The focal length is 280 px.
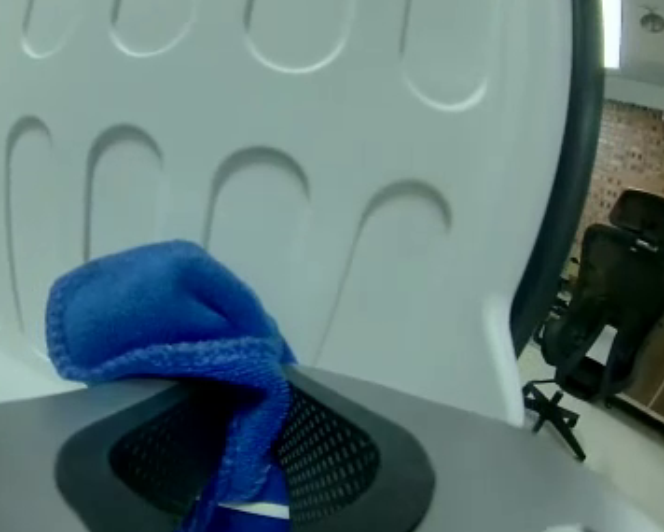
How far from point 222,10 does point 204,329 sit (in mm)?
120

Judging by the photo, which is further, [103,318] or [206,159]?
[206,159]

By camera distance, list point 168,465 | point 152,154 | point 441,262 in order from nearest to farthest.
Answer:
point 168,465 < point 152,154 < point 441,262

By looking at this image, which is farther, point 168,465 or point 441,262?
point 441,262

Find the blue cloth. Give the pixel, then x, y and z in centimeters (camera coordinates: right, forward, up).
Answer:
[150,312], at (-5.9, 8.1, -1.7)

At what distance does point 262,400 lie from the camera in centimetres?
9.3

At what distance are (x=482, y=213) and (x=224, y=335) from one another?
0.111 meters

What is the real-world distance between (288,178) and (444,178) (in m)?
0.061

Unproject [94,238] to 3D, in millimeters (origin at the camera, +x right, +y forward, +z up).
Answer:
(-108, 99, 10)

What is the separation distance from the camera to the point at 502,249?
0.120 meters

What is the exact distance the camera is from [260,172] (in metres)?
0.099

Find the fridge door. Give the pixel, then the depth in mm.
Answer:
(265, 34), 81 mm

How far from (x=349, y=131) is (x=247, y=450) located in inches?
4.97

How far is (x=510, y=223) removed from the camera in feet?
0.381

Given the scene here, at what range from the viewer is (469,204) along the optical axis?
0.370ft

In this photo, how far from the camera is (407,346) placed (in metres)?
0.138

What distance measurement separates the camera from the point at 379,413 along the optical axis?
0.248 ft

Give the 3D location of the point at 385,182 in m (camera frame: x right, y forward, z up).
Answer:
(0.021, 0.106, 0.031)

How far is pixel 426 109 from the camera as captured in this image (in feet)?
0.322
